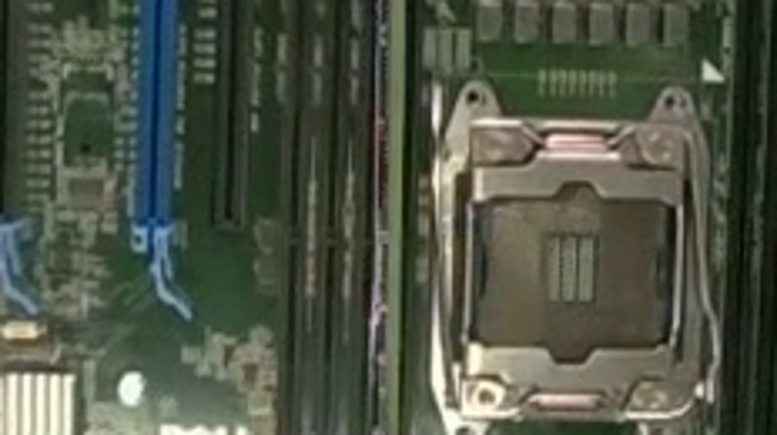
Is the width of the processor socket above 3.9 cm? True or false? true
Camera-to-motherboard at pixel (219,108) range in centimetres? That's 35.4 cm.
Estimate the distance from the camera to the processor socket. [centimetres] It's 36.6 cm away.
